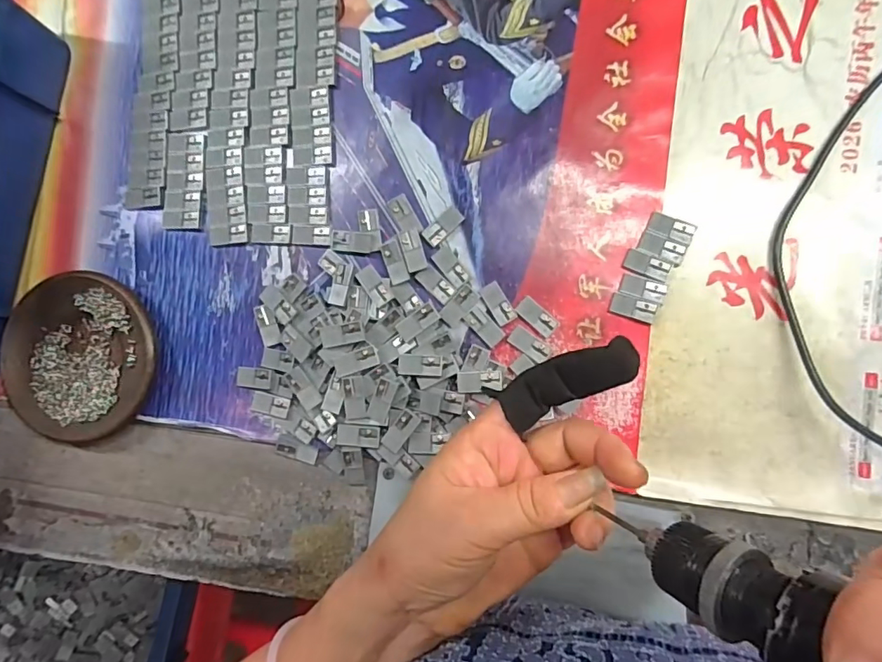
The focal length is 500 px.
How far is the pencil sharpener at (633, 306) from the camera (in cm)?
31.5
